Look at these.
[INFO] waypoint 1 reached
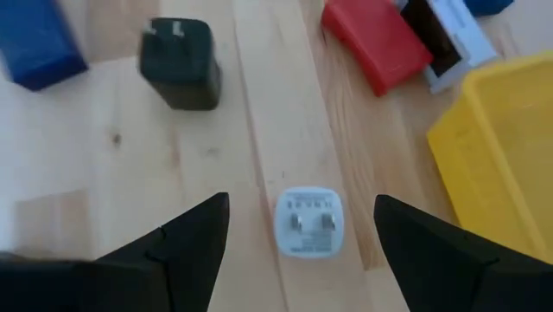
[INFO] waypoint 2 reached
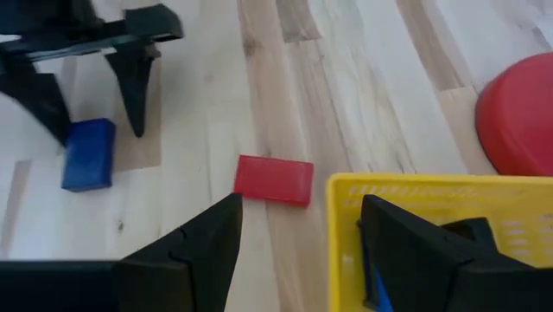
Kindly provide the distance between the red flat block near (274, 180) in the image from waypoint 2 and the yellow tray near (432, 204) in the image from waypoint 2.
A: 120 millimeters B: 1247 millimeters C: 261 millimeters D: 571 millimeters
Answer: A: 120 millimeters
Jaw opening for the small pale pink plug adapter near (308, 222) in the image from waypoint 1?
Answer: 29 millimeters
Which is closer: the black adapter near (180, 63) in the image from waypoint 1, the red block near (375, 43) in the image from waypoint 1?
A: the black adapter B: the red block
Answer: A: the black adapter
